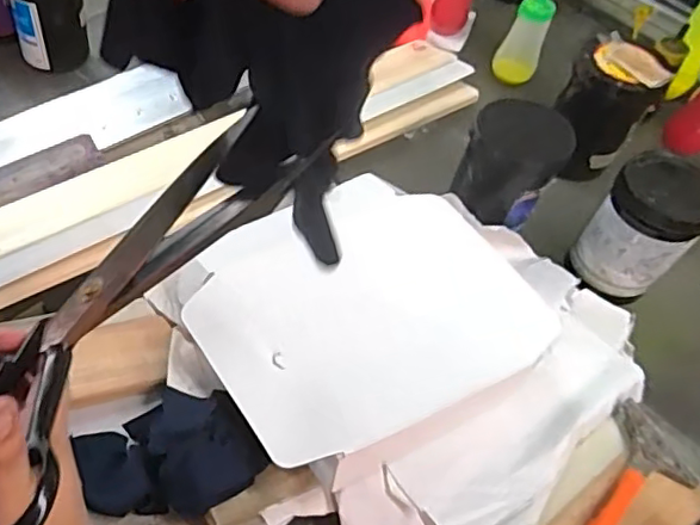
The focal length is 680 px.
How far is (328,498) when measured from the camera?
63.5 centimetres

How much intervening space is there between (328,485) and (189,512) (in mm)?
130

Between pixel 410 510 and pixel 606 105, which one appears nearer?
pixel 410 510

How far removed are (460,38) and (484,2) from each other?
0.11 metres

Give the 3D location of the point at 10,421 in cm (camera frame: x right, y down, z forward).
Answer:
(-13.3, 6.3, 24.7)

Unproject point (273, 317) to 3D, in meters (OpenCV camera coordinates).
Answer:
(-0.076, 0.055, 0.661)

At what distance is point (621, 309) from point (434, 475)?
321mm

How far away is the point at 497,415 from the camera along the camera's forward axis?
0.71 metres

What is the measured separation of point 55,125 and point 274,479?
1.729ft

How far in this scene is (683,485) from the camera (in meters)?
0.71

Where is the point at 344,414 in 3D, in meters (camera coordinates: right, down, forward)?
(-0.007, 0.134, 0.601)

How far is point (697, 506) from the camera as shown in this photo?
2.294 ft

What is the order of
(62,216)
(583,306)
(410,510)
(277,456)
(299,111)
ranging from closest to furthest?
(299,111) < (277,456) < (410,510) < (62,216) < (583,306)

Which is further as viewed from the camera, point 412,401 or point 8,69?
point 8,69

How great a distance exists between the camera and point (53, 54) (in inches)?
37.46

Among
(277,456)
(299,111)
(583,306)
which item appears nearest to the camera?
(299,111)

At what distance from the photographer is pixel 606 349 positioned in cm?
78.7

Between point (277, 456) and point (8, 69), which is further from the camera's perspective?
point (8, 69)

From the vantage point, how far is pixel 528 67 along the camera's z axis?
1.05m

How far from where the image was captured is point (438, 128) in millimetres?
993

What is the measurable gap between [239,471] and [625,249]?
18.97 inches

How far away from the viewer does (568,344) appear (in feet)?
2.54

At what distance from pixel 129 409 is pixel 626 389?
514 mm
